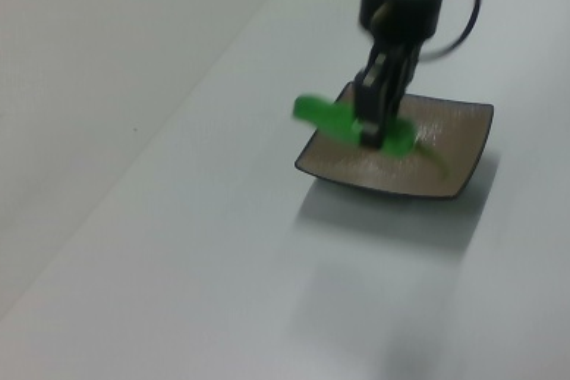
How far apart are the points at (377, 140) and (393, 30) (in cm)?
12.8
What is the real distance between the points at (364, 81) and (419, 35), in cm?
6.5
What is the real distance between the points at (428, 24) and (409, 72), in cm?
8.1
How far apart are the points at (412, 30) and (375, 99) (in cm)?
7.0
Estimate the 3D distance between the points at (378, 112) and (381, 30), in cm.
7.8
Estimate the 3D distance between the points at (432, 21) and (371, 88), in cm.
8.3
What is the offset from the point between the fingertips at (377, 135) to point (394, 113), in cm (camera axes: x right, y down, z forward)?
1.8, -2.3, 0.2
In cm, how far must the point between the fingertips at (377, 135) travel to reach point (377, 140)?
3.1
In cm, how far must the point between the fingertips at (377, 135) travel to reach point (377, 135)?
3.4
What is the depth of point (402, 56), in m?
0.855
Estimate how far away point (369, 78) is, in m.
0.816
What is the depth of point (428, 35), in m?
0.819
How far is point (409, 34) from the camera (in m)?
0.808
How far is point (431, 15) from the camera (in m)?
0.807
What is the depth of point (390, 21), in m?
0.802
